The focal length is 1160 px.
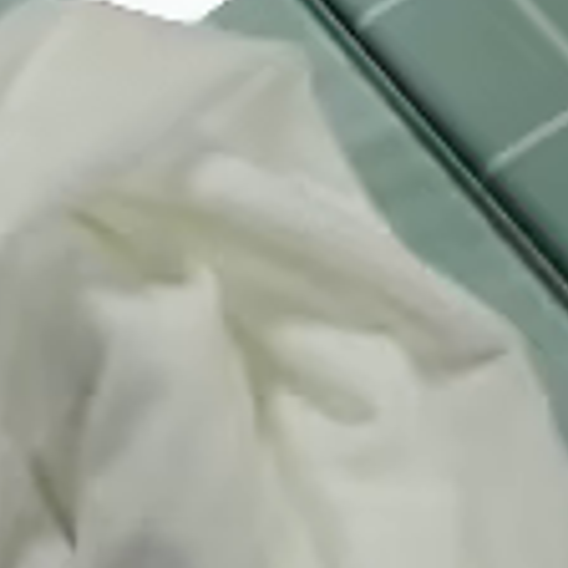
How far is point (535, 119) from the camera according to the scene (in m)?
0.322

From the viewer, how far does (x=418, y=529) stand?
256mm

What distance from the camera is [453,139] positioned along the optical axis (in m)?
0.322

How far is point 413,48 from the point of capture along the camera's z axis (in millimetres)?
332
